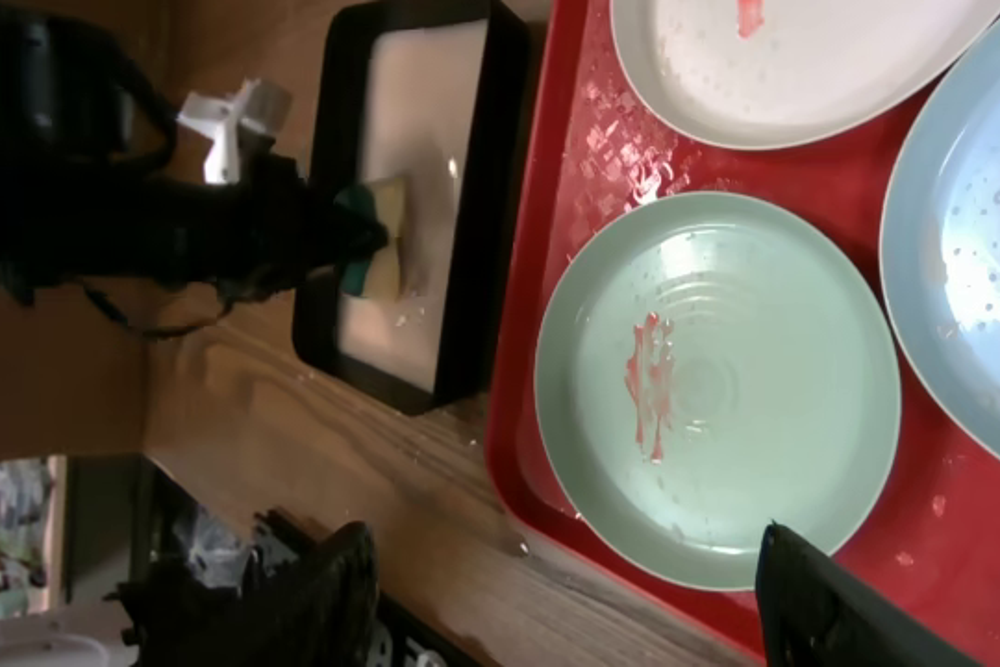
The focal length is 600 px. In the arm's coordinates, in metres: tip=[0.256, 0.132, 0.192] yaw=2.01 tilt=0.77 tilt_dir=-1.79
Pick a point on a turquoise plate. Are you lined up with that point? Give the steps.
Turquoise plate: pixel (723, 388)
Where the gripper would land, going straight down: (853, 422)
Error right in the picture ≈ -0.060 m
Error up in the picture ≈ 0.012 m
Picture right, in the arm's axes = (cos(yaw), sin(yaw)) = (cos(2.01), sin(2.01)) = (-0.425, 0.905)
Picture up, in the arm's axes = (-sin(yaw), cos(yaw)) = (-0.905, -0.425)
Move = error right × picture right + error up × picture up = -0.060 × (-0.425, 0.905) + 0.012 × (-0.905, -0.425) = (0.015, -0.059) m
Goal = tip + move = (0.256, 0.132) + (0.015, -0.059) = (0.271, 0.073) m
Length of the move = √(0.015² + (-0.059)²) = 0.061 m
Lined up (within 0.02 m)? 0.061 ≥ 0.02, so no
